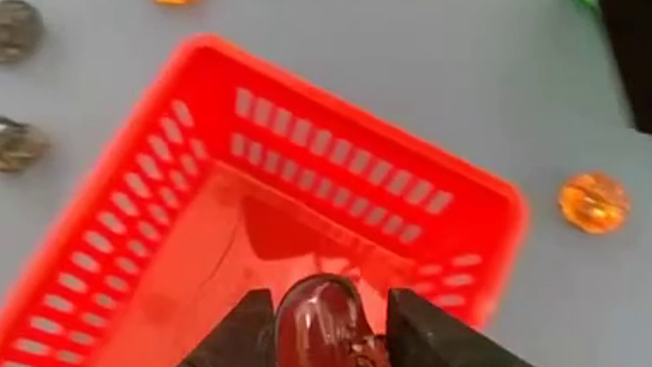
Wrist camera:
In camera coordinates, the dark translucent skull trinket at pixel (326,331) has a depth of 9.6 cm.
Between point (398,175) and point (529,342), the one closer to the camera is point (398,175).
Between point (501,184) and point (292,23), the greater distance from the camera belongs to point (292,23).
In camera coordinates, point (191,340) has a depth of 18.9 cm.
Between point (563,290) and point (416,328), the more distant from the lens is point (563,290).
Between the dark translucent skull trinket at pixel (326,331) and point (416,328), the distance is 1.8 cm.
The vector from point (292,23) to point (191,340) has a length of 13.9 cm.
